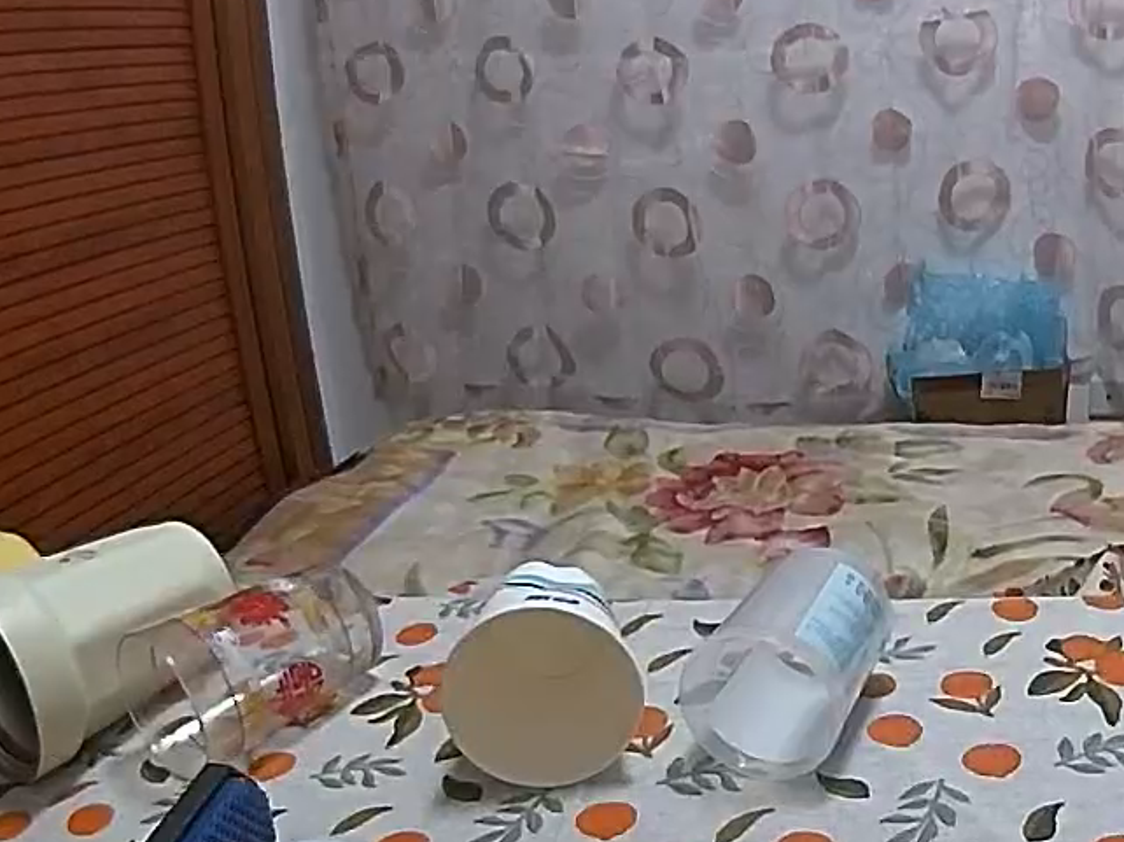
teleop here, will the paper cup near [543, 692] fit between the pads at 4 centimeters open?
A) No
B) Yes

A

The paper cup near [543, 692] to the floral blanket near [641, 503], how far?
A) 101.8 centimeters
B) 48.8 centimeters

A

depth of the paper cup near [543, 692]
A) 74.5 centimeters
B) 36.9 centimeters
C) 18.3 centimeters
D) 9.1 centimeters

B

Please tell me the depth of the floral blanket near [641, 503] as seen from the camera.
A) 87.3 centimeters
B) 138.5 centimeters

B

